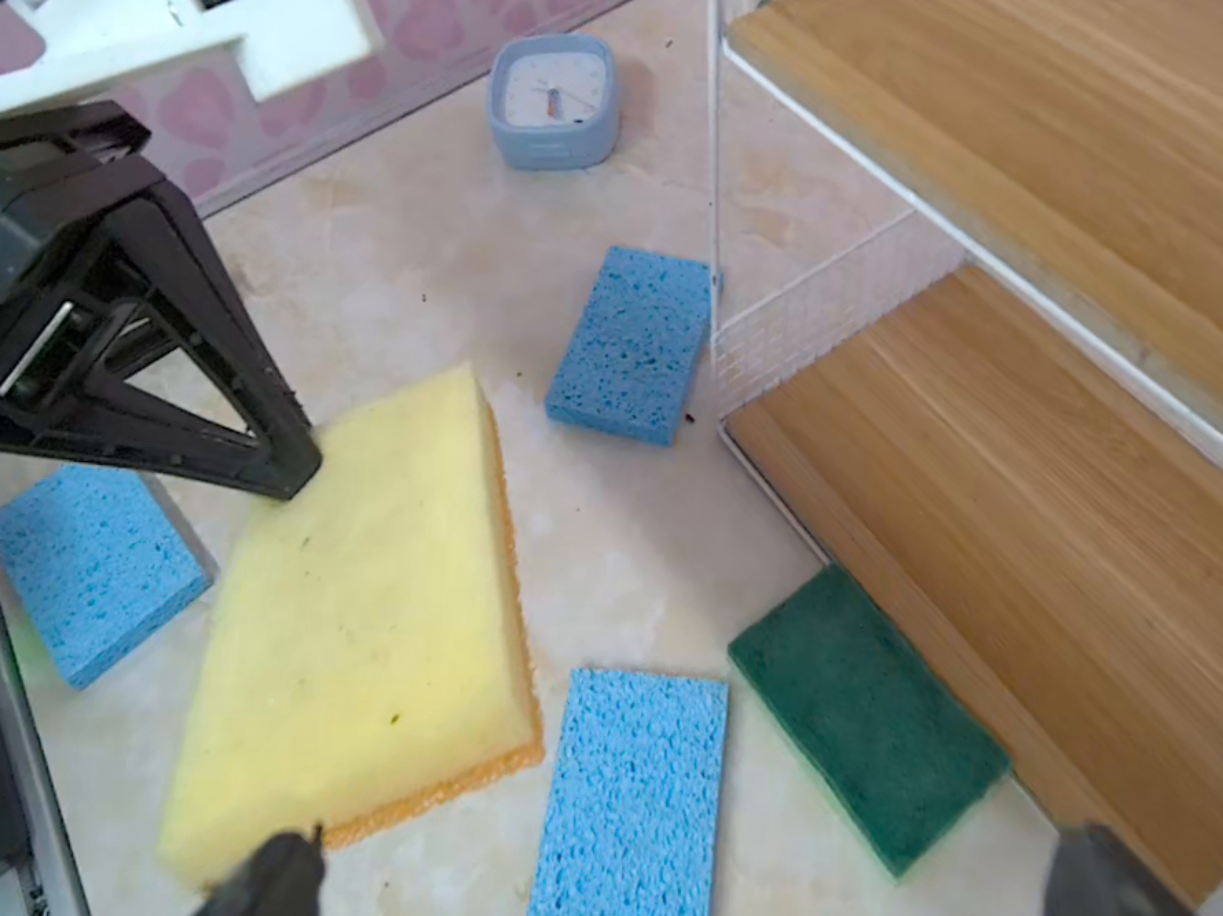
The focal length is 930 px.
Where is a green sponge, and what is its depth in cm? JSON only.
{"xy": [874, 720], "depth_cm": 41.2}
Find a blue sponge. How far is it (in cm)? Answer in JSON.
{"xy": [626, 841], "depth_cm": 39.6}
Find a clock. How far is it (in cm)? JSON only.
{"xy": [553, 106], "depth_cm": 65.7}
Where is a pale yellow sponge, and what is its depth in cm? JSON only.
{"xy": [361, 709], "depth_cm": 18.4}
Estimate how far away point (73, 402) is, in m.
0.23
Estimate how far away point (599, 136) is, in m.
0.64
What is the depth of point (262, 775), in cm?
18.0
